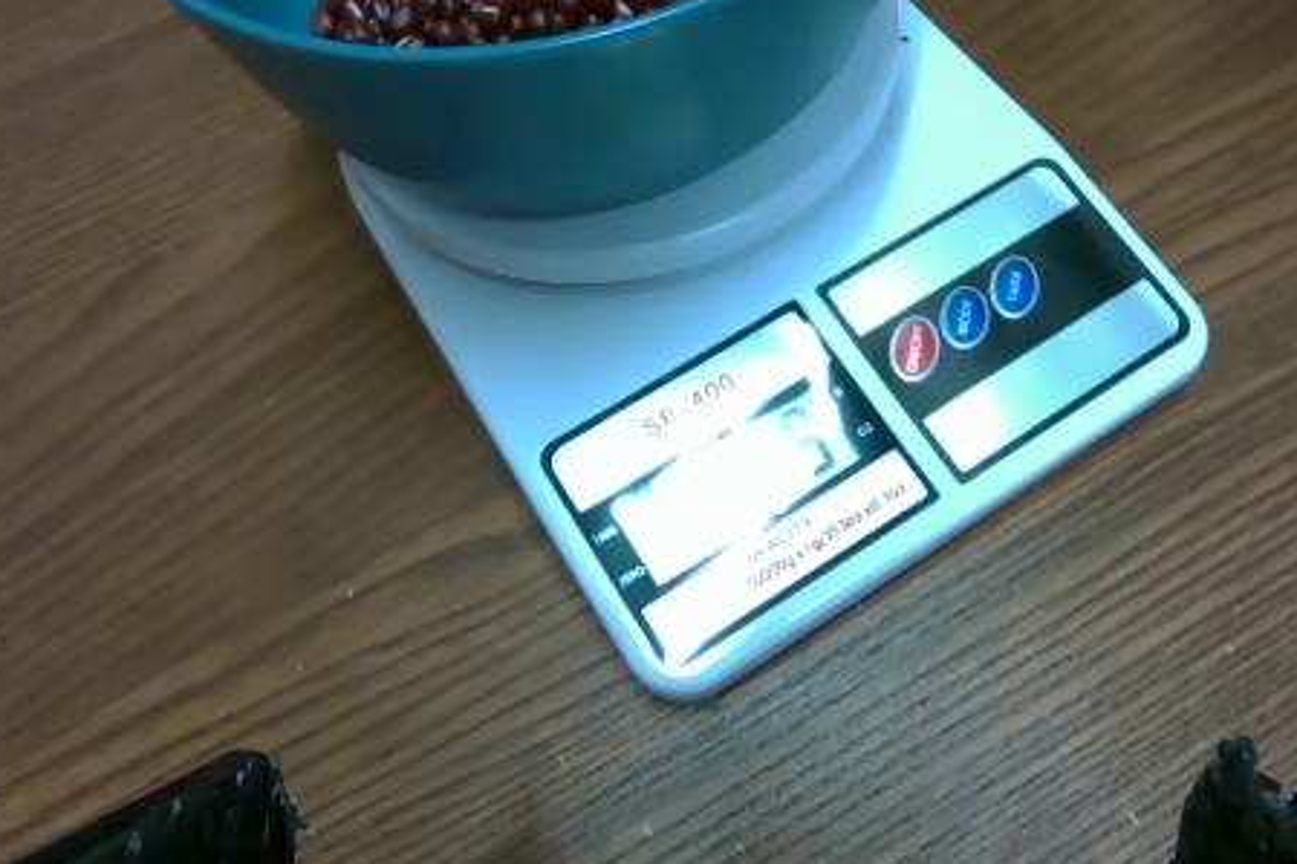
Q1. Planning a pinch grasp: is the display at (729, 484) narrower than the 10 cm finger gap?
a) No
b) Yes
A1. b

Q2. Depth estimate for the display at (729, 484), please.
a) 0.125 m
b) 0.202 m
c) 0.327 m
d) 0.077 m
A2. b

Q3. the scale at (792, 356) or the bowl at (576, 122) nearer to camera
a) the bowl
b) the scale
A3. a

